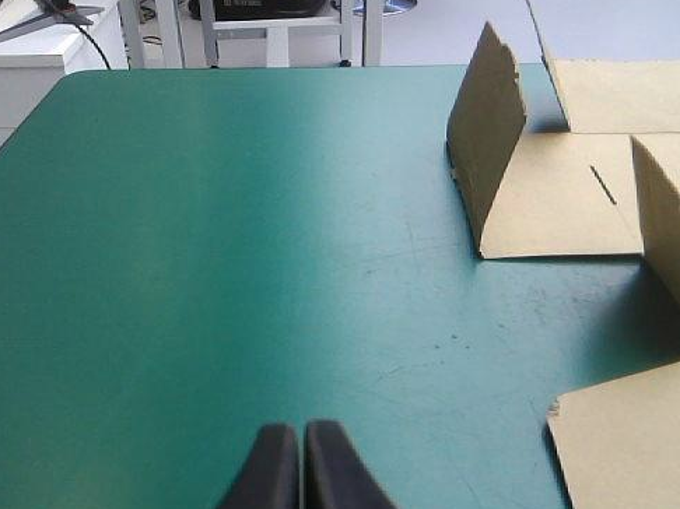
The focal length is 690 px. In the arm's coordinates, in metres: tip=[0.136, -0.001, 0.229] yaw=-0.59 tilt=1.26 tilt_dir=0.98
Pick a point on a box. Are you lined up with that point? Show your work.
Box: pixel (656, 495)
Where the gripper would land if lowered straight down: below the picture
Offset right in the picture ≈ 0.160 m
Offset up in the picture ≈ 0.108 m
Picture right, in the arm's axes = (cos(yaw), sin(yaw)) = (cos(-0.59), sin(-0.59)) = (0.831, -0.556)
Picture up, in the arm's axes = (-sin(yaw), cos(yaw)) = (0.556, 0.831)
Move = offset right × picture right + offset up × picture up = 0.160 × (0.831, -0.556) + 0.108 × (0.556, 0.831) = (0.193, 0.001) m
New position = tip + move = (0.136, -0.001) + (0.193, 0.001) = (0.329, 0.000) m
Distance to move = √(0.193² + 0.001²) = 0.193 m
Lined up (within 0.02 m)? 0.193 ≥ 0.02, so no
